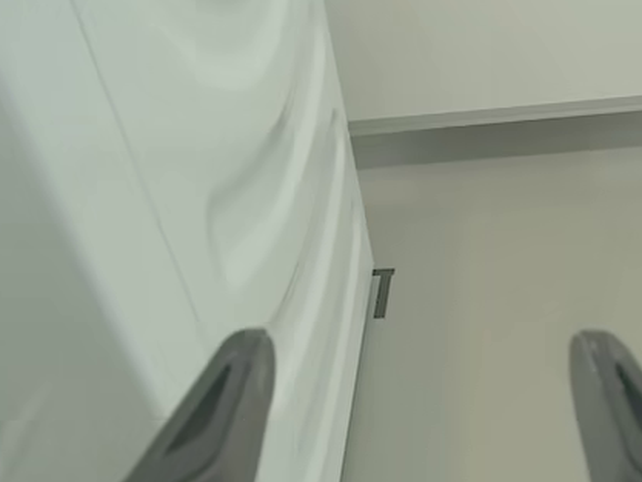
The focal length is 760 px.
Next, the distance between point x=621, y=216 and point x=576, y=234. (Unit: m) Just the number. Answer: 0.06
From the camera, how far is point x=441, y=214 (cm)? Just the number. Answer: 101
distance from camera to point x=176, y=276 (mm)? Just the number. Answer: 338
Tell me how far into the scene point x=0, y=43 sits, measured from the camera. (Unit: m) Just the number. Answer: 0.24
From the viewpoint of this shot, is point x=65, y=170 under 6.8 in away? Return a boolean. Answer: false
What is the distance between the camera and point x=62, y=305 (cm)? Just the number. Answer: 28
